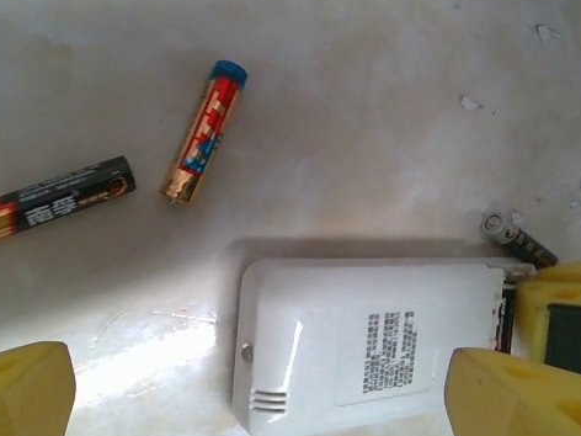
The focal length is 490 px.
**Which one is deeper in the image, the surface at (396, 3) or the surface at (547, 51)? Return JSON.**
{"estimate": "surface at (547, 51)"}

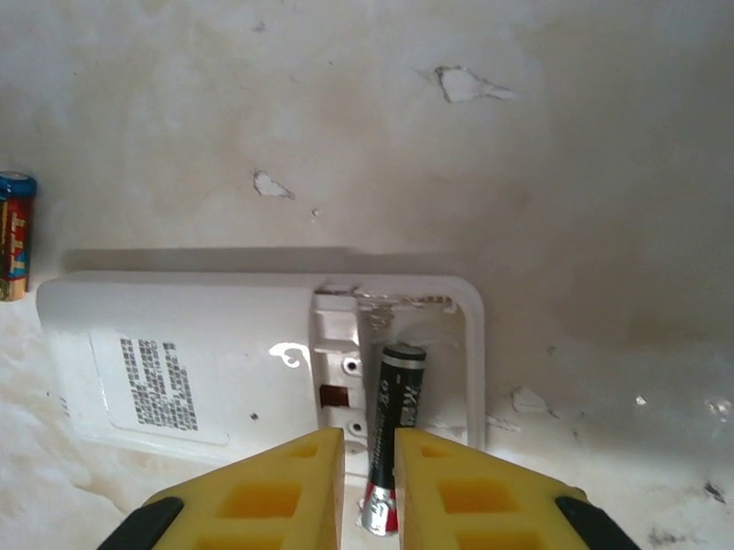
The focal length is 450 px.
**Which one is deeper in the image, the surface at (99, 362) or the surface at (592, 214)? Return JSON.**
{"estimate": "surface at (99, 362)"}

